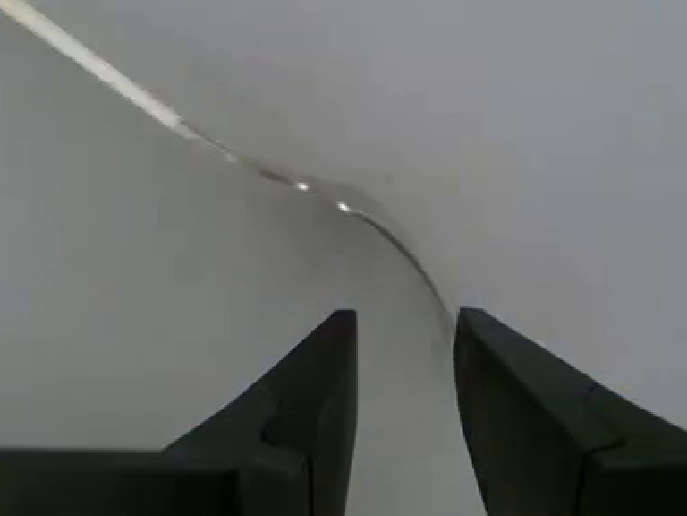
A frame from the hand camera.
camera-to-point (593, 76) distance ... 161mm
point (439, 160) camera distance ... 158mm
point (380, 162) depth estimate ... 155mm
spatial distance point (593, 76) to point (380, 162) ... 67mm
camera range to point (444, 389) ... 172mm
